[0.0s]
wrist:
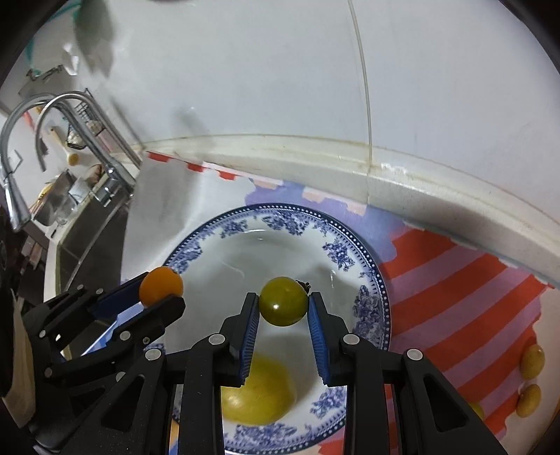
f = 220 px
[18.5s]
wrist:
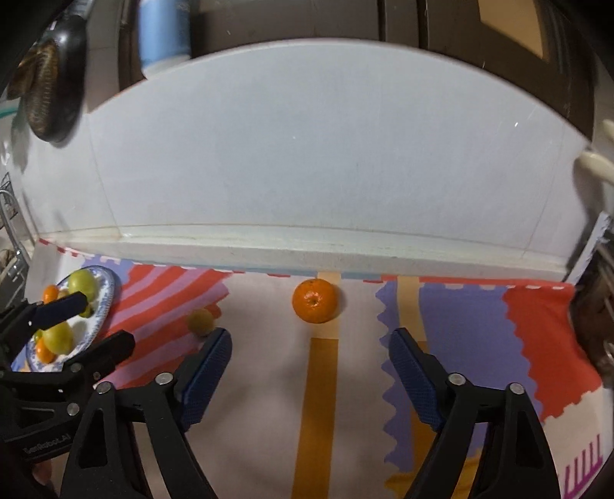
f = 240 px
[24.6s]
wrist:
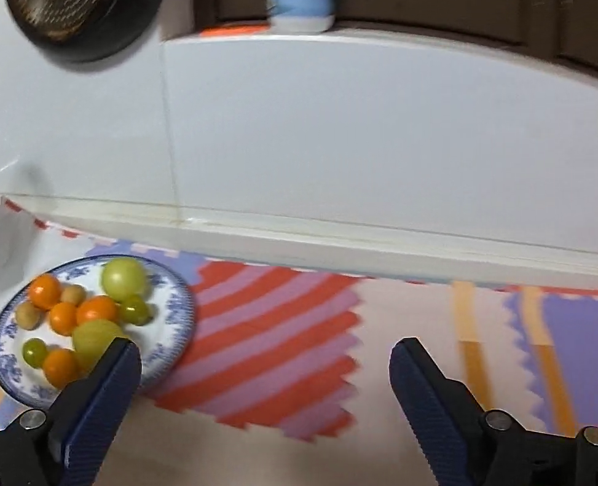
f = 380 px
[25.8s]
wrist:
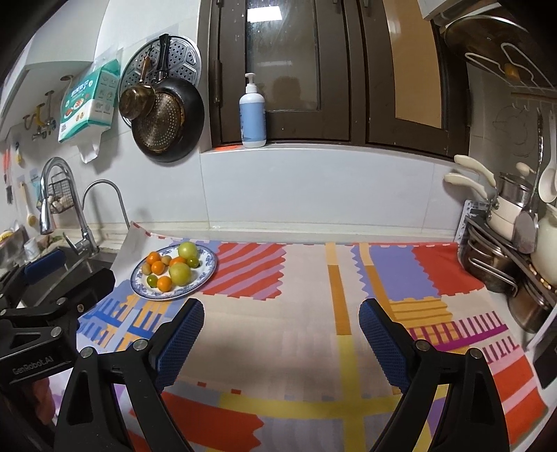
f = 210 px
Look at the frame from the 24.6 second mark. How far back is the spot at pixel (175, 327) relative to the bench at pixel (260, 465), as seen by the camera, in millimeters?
Looks like 95 millimeters.
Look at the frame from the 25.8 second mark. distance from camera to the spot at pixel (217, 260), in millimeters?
Estimated at 504 millimeters.
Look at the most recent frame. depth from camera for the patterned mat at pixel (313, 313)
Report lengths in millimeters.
Approximately 354 millimeters.
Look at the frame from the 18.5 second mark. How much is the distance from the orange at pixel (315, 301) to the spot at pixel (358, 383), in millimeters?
About 81 millimeters apart.
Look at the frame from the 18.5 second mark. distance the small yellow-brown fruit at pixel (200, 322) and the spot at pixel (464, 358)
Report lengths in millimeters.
Straight line: 258 millimeters.
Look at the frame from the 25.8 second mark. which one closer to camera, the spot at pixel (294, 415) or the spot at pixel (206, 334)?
Should be the spot at pixel (294, 415).
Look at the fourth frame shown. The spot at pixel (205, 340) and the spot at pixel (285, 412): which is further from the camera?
The spot at pixel (205, 340) is farther.
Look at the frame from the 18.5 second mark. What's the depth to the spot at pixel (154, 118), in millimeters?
That's 172 millimeters.
